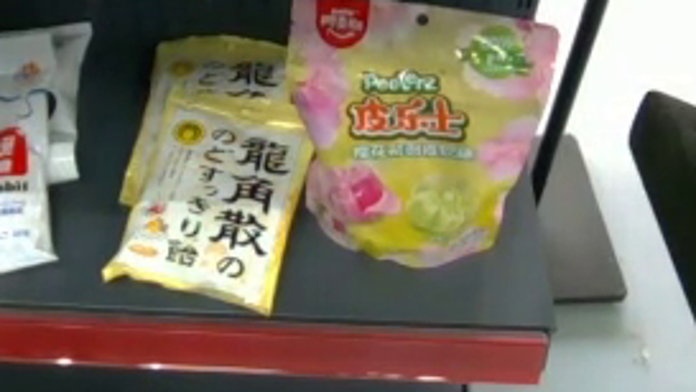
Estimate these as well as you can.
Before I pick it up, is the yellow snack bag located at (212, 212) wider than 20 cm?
nope

